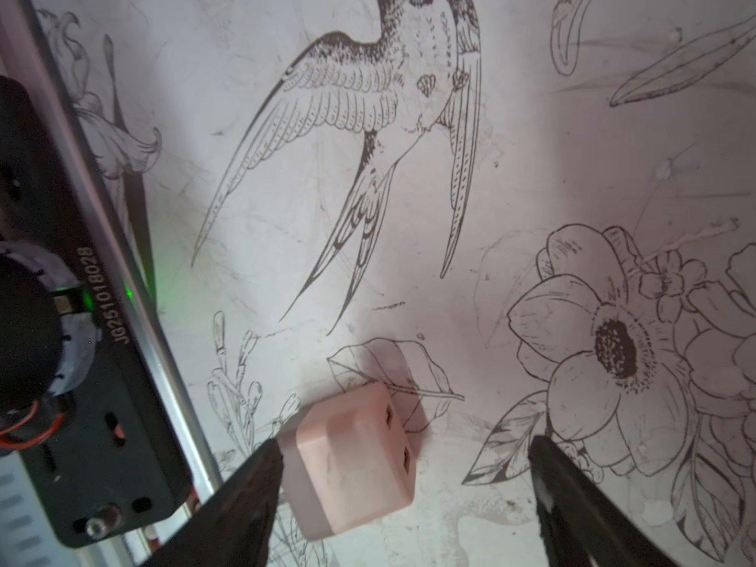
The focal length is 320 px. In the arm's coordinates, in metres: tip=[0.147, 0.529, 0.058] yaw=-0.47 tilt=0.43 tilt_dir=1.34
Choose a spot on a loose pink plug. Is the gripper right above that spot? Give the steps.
Loose pink plug: pixel (352, 471)
Where the gripper would land: (420, 395)
Gap right in the picture ≈ -0.022 m
Gap up in the picture ≈ -0.017 m
Picture right, in the arm's axes = (cos(yaw), sin(yaw)) = (cos(-0.47), sin(-0.47)) = (0.892, -0.453)
Picture up, in the arm's axes = (-sin(yaw), cos(yaw)) = (0.453, 0.892)
Move = gap right × picture right + gap up × picture up = -0.022 × (0.892, -0.453) + (-0.017) × (0.453, 0.892) = (-0.027, -0.005) m
Goal = tip + move = (0.147, 0.529) + (-0.027, -0.005) = (0.120, 0.524) m
Distance to move = √((-0.027)² + (-0.005)²) = 0.027 m
Lined up (within 0.02 m)? 0.027 ≥ 0.02, so no
